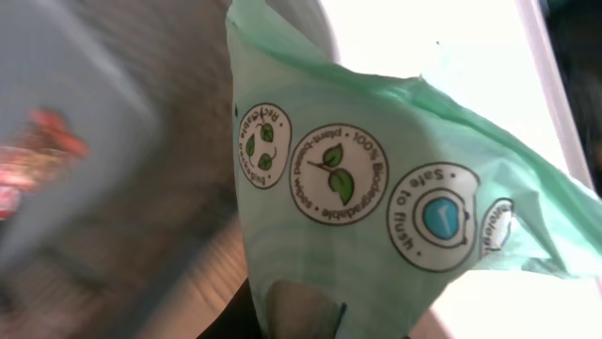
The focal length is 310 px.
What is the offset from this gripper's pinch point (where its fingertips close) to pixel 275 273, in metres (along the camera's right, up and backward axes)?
(-0.006, 0.009, 0.022)

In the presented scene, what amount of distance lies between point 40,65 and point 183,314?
32.3 cm

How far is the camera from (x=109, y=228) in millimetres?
349

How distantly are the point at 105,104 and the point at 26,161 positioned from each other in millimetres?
94

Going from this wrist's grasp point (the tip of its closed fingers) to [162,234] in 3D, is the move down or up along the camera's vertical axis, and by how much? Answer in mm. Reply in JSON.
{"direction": "down", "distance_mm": 48}

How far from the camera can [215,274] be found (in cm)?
42.7

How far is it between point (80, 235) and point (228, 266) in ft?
0.61

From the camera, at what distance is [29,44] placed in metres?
0.30

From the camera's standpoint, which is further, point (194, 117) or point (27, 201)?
point (194, 117)

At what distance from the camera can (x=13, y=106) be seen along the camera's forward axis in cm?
28.6

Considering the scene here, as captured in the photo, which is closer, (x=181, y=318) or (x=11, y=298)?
(x=11, y=298)

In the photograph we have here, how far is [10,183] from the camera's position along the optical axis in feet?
0.90

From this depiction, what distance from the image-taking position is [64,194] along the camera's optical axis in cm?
29.9

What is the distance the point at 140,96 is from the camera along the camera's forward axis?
37.0 centimetres

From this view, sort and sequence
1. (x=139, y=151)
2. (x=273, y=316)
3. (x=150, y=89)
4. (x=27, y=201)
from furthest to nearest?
(x=150, y=89) > (x=139, y=151) > (x=27, y=201) > (x=273, y=316)

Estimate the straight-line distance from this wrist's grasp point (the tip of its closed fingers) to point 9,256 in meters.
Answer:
0.31

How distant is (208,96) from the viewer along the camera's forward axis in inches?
18.25

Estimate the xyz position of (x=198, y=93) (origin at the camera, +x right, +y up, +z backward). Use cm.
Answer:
(-15.6, 11.3, -45.3)

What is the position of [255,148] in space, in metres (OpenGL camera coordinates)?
(-0.012, 0.006, -0.079)

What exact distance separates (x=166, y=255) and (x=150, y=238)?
0.097 feet

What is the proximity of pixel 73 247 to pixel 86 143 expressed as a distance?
11.2 centimetres

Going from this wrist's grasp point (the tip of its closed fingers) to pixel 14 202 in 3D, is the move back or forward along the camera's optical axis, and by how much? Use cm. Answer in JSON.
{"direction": "forward", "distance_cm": 17.9}

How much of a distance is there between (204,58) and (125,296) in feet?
1.12

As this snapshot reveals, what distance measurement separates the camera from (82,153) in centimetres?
31.5

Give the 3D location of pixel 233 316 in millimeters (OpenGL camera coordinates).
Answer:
(-14, -30, -62)

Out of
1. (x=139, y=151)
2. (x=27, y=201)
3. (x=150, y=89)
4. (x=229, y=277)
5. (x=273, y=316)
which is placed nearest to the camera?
(x=273, y=316)

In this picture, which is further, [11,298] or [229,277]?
[229,277]
